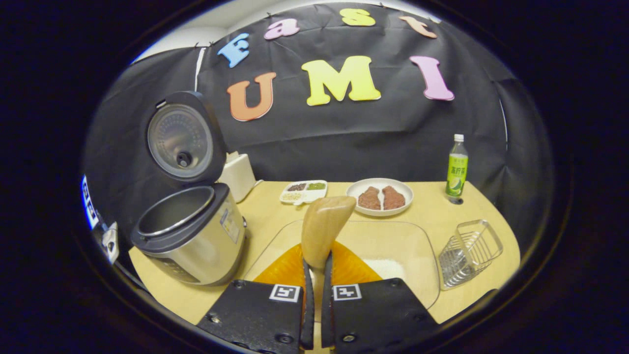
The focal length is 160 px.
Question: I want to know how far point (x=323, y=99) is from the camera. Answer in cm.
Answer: around 65.2 centimetres

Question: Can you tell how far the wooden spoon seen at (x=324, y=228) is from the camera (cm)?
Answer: around 9.2 centimetres

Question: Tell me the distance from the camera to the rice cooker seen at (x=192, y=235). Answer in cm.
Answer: around 14.4 centimetres

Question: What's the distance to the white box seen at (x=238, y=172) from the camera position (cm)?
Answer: around 57.4 centimetres

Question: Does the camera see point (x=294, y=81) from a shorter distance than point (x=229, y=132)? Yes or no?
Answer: yes

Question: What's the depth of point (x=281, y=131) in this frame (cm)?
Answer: around 74.4 centimetres

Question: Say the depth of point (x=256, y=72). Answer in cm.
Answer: around 62.0 centimetres

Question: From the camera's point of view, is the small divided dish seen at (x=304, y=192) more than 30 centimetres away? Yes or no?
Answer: yes

